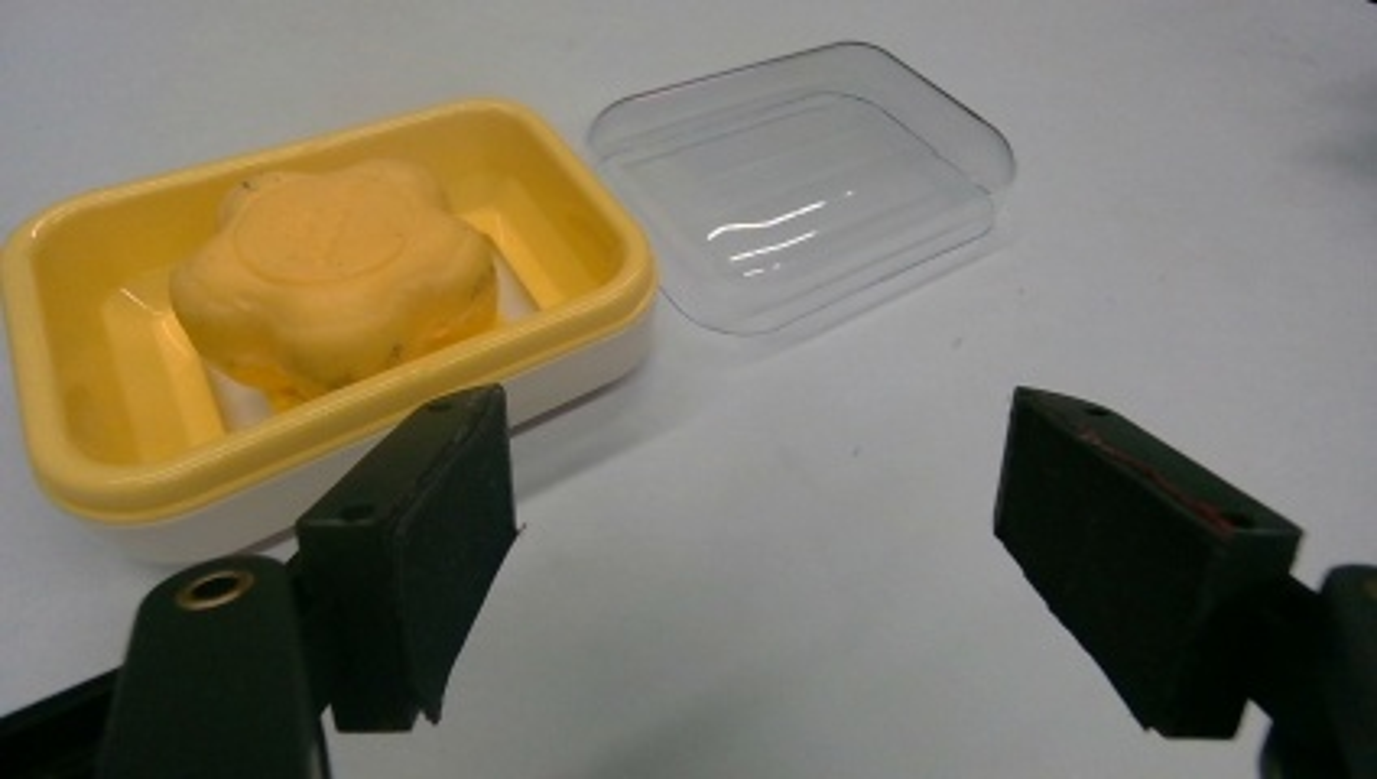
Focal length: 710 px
Q1. narrower than 1 inch, the flower-shaped soap seen at x=336, y=284? Yes or no?
A1. No

